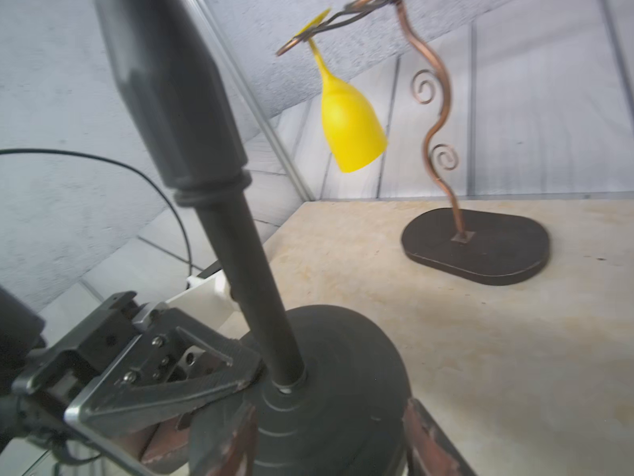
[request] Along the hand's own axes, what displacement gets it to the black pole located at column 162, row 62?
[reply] left by 0.037 metres / up by 0.096 metres / forward by 0.006 metres
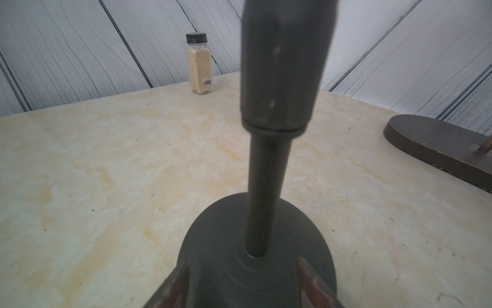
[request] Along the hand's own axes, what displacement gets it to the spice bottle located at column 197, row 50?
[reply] left by 0.095 metres / up by 0.123 metres / forward by 0.341 metres
